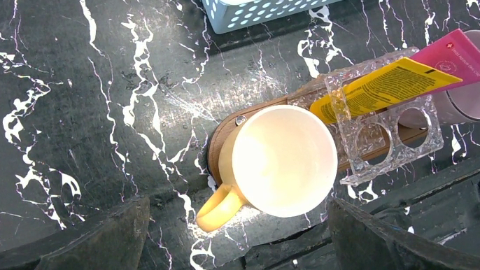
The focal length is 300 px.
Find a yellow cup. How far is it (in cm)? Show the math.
Location: (277, 157)
Edges: (253, 116), (271, 215)
Apparent span = sqrt((271 - 253)**2 + (215 - 116)**2) = 101 px
Physical span ~ 7.0 cm
Depth = focal length * physical span / apparent span = 300 * 7.0 / 101 = 20.8 cm
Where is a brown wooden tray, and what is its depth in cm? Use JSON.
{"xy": [407, 131], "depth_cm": 36.5}
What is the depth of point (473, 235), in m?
0.423
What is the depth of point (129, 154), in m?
0.312
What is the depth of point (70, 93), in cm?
29.8
